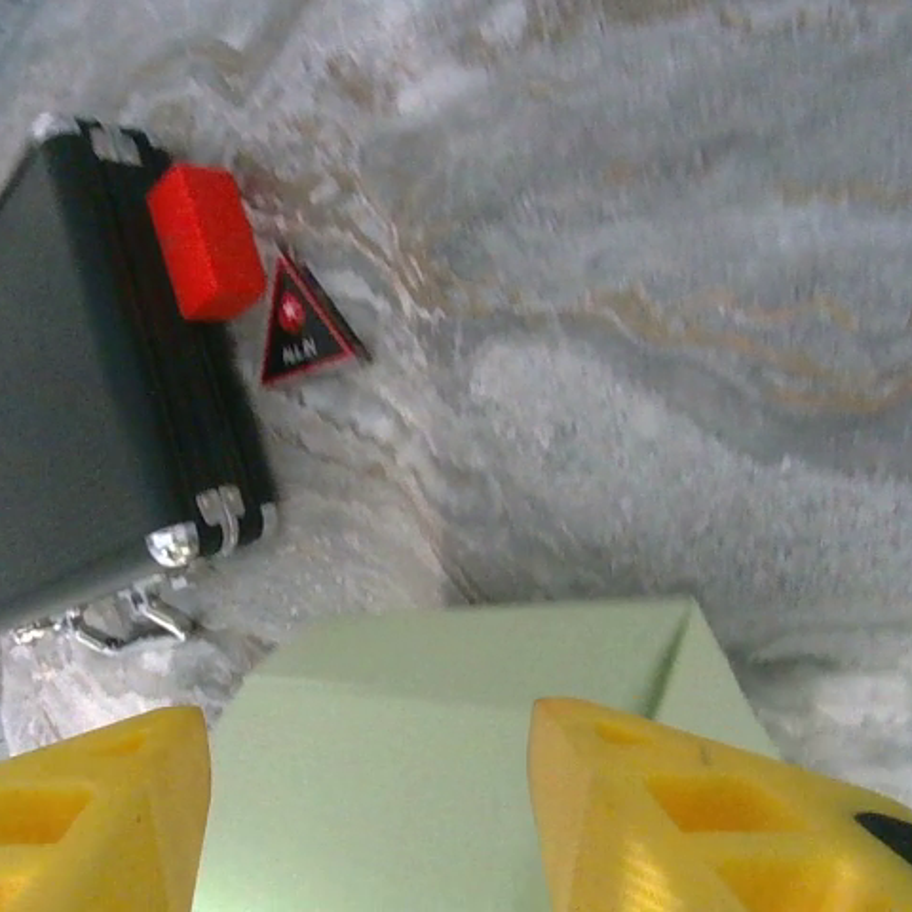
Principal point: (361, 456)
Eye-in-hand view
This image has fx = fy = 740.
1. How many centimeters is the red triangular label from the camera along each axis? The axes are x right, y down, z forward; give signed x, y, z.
(-2.1, -4.9, 30.6)
